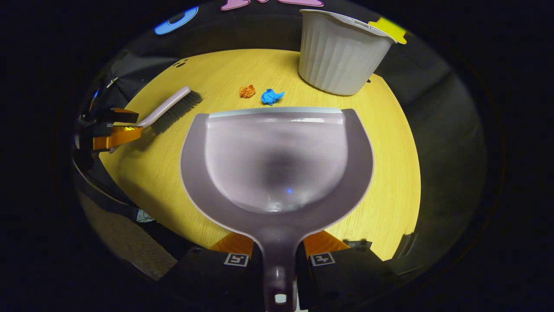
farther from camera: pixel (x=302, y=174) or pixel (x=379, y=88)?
pixel (x=379, y=88)
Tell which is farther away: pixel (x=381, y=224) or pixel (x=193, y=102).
pixel (x=193, y=102)
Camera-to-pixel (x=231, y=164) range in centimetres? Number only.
16
